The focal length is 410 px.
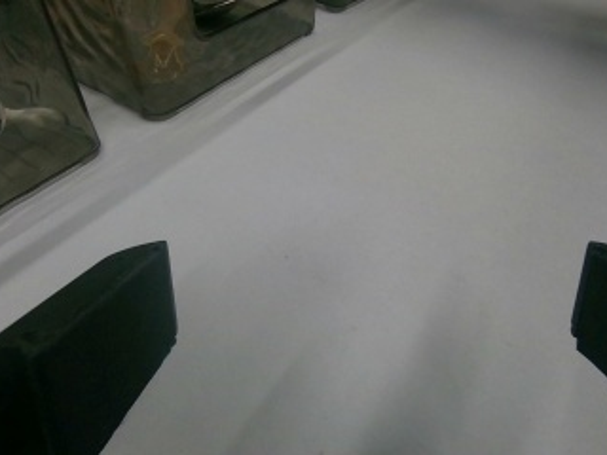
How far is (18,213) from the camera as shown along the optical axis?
7.04 inches

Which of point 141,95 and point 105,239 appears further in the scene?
point 141,95

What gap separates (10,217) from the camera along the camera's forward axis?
17.7cm

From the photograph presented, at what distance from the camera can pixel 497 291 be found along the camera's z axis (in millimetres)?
163

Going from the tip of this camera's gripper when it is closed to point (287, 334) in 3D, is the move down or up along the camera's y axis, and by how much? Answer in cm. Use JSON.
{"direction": "down", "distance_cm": 3.1}

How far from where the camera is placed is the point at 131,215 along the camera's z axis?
0.592 feet

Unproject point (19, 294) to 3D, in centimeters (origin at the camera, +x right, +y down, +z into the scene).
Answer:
(-10.1, 2.4, 15.4)

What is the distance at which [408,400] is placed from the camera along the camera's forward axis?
5.27 inches

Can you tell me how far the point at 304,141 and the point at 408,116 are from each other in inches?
2.67

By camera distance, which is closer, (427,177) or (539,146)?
(427,177)

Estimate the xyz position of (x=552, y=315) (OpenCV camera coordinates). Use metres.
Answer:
(0.100, 0.035, 0.156)

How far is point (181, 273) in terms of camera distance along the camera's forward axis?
0.162 m

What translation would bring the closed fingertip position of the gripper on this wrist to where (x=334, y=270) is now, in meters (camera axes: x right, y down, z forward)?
(-0.006, 0.010, 0.054)

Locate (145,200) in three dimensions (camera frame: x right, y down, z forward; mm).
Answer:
(-69, -12, 187)

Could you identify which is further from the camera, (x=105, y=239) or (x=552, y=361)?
(x=105, y=239)

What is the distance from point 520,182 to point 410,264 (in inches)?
3.40

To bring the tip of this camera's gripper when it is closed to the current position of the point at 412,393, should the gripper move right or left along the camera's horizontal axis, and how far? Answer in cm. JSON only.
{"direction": "right", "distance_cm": 1.8}

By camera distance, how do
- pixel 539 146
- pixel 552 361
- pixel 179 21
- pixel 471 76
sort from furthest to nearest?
1. pixel 471 76
2. pixel 539 146
3. pixel 179 21
4. pixel 552 361

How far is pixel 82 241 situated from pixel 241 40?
0.143 meters

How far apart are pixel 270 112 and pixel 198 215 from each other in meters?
0.082

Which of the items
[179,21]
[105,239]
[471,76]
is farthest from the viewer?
[471,76]

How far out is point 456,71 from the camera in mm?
276

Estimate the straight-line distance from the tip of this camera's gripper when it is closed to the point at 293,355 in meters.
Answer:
0.053

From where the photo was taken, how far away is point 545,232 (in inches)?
7.25

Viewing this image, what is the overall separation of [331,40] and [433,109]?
3.84 inches

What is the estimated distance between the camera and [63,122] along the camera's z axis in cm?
18.1

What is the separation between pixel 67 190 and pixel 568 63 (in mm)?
338
